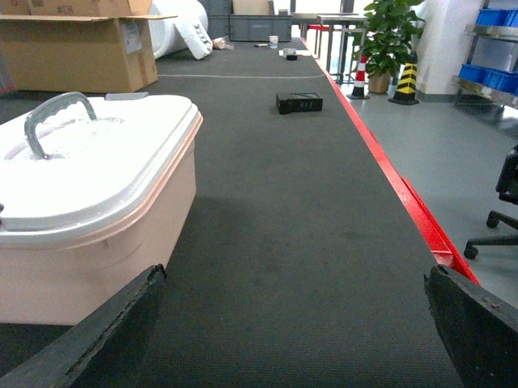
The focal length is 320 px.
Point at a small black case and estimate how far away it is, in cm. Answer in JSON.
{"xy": [298, 103], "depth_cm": 99.8}
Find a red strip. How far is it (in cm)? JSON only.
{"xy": [405, 195], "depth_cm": 57.2}
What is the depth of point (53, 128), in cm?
38.6
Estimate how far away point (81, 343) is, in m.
0.07
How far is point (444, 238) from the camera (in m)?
0.46
